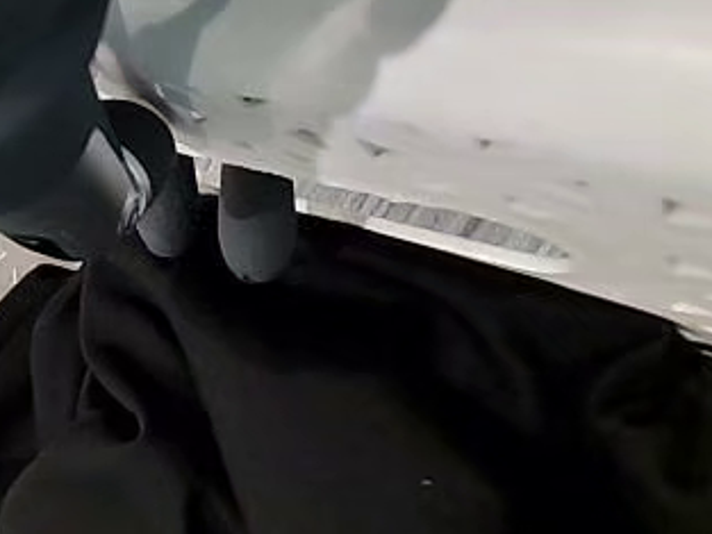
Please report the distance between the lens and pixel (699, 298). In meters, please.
Pixel (699, 298) sits about 0.108 meters away.
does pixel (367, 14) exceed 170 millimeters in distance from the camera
nope
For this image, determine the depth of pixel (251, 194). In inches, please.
5.3 inches from the camera.
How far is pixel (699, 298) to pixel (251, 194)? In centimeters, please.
Roughly 7.0 centimeters.
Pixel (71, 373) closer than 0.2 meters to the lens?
yep
